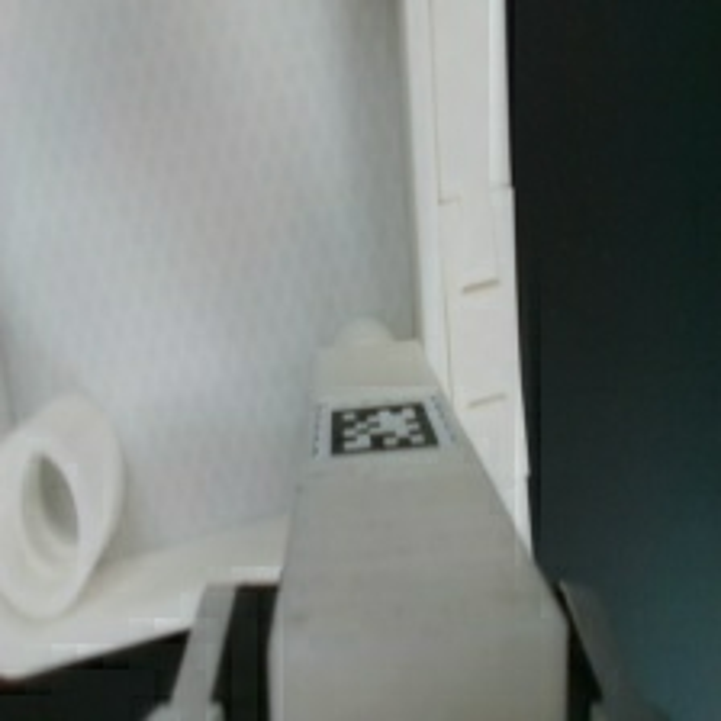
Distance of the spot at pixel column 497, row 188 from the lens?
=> Approx. 14.9 cm
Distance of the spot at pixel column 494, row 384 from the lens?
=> Approx. 15.5 cm
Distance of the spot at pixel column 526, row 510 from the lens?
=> Approx. 16.0 cm
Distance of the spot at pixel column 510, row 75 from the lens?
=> Approx. 17.2 cm
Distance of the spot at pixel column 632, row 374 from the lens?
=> Approx. 18.5 cm
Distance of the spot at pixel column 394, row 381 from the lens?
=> Approx. 12.2 cm
